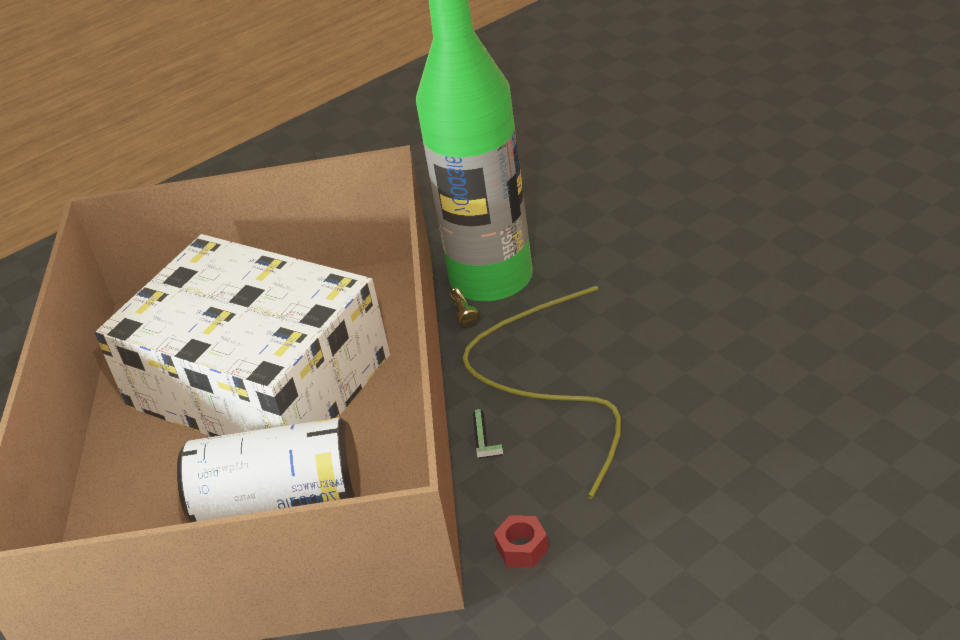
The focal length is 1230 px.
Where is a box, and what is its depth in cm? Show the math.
Pixel: (244, 340)
Opposite edges: (117, 312), (369, 377)
Apparent span = sqrt((369 - 117)^2 + (377 - 312)^2) = 260 px
Real span ≈ 20.8 cm
Distance = focal length * real span / apparent span = 1230 * 20.8 / 260 = 98.4 cm
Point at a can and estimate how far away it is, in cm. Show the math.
Pixel: (267, 470)
Opposite edges: (177, 483), (356, 456)
Apparent span = sqrt((356 - 177)^2 + (483 - 456)^2) = 181 px
Real span ≈ 12.7 cm
Distance = focal length * real span / apparent span = 1230 * 12.7 / 181 = 86.3 cm
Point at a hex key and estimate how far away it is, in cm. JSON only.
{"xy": [482, 438], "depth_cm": 94.4}
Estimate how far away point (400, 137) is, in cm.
130.4
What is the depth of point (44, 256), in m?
1.219
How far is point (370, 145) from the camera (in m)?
1.299
